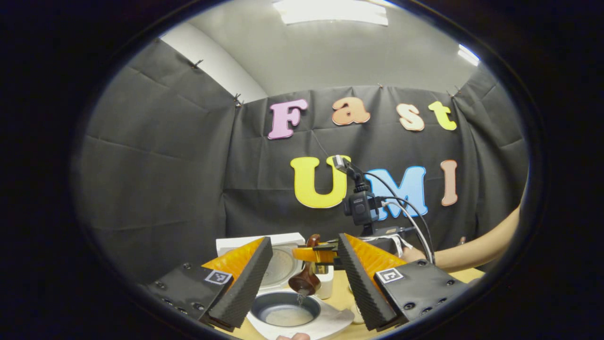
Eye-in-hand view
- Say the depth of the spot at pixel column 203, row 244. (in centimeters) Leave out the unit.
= 53.3
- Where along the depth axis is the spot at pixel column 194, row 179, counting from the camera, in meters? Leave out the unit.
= 0.563
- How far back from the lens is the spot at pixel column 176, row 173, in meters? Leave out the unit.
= 0.480
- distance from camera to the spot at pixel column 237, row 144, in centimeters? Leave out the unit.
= 71.3
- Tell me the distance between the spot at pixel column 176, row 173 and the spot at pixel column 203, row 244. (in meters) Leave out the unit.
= 0.397
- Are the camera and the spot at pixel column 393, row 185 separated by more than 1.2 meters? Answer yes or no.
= No
